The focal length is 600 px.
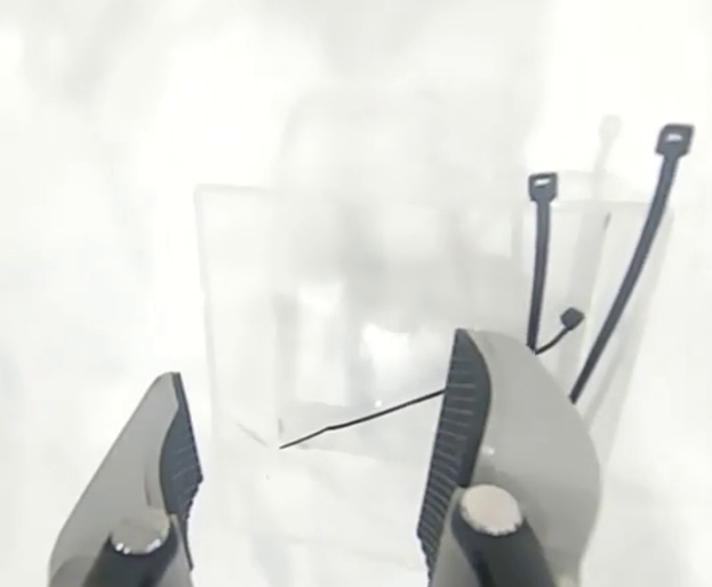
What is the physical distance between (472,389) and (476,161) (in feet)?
0.232

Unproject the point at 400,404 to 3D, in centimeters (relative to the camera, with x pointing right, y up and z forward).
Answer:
(1.2, -3.5, 17.9)

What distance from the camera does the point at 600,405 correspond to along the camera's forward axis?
166 millimetres

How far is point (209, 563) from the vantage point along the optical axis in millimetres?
216

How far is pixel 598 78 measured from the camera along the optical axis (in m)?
0.146

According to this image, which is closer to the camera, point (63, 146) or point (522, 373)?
point (522, 373)

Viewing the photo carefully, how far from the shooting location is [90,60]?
0.560 ft

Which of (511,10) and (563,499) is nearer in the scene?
(563,499)

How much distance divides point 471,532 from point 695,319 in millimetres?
103

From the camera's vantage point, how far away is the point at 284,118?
164 mm

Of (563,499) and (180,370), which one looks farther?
(180,370)

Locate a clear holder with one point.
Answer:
(244, 316)

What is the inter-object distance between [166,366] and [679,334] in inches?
5.87

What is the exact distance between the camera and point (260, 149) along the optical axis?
0.549ft

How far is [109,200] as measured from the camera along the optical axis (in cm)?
18.1

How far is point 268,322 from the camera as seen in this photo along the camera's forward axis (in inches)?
7.13

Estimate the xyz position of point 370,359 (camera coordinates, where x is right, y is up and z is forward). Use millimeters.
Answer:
(4, -21, 177)

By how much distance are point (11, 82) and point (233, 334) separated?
0.322ft
